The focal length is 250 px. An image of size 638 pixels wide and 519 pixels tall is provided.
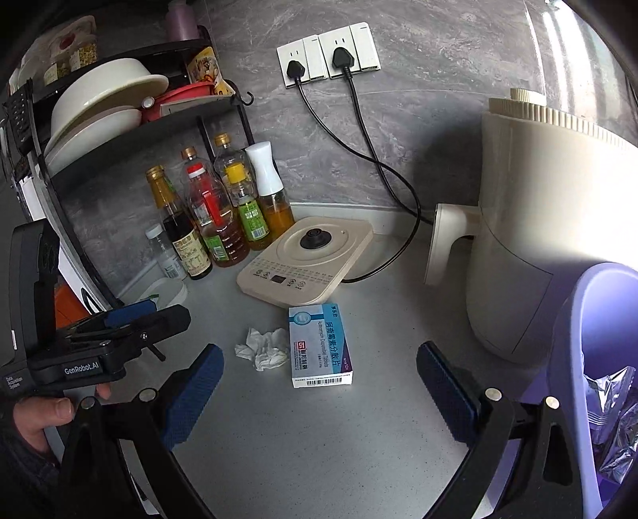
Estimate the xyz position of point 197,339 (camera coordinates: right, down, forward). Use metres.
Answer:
(-0.191, 0.103, 0.343)

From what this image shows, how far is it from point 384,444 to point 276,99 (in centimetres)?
55.3

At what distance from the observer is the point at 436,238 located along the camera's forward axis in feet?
0.83

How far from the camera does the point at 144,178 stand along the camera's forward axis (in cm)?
40.9

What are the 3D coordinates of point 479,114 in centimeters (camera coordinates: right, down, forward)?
(23.3, -23.1, 24.0)

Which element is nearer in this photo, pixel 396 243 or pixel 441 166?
pixel 441 166

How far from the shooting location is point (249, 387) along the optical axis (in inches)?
10.48

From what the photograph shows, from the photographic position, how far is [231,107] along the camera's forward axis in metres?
0.38

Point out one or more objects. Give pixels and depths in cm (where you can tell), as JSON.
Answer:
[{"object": "tissue", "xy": [263, 347], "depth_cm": 29.6}, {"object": "purple bin", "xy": [589, 359]}, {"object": "box", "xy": [319, 345], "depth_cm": 26.4}]

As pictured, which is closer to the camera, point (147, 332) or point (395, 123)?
point (147, 332)

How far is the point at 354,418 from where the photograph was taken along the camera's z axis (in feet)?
0.70

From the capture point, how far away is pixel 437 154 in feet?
1.05

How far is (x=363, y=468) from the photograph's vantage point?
0.559 ft

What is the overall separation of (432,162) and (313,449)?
421 mm

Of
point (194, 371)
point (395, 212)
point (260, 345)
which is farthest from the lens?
point (395, 212)

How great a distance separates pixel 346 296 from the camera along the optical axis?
13.84 inches

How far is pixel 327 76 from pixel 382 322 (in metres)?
0.39

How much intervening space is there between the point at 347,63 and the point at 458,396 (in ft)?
1.34
